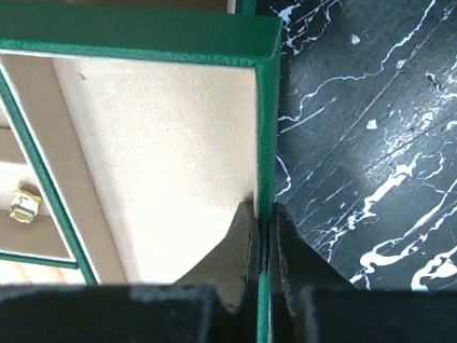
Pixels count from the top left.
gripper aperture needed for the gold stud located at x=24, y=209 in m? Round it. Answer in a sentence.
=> The physical width of the gold stud located at x=24, y=209 comes out to 0.01 metres.
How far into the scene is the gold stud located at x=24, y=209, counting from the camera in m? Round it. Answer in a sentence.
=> The depth of the gold stud located at x=24, y=209 is 0.16 metres.
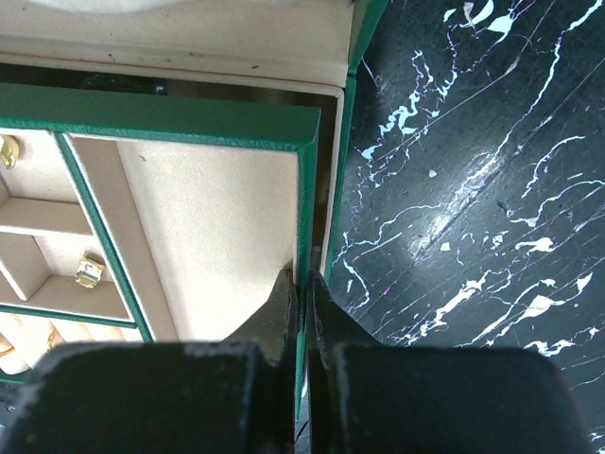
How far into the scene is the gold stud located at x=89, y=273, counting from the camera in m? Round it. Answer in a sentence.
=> The depth of the gold stud located at x=89, y=273 is 0.15 metres.
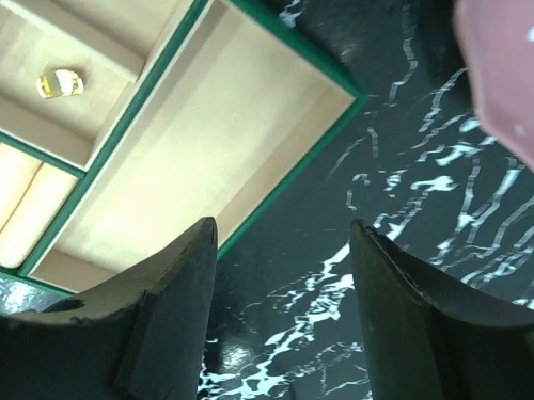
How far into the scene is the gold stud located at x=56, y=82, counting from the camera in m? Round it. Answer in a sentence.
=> The depth of the gold stud located at x=56, y=82 is 0.15 metres.
